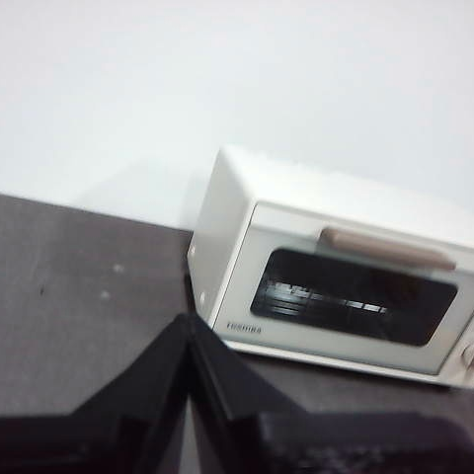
**Question:** Given the gripper's current pointing direction, how far ahead of the fingertips is the oven at pixel (x=338, y=286)?
**Answer:** 33.0 cm

**Question:** Should the hand be moved left or right to match up with the oven at pixel (x=338, y=286)?
**Answer:** Right

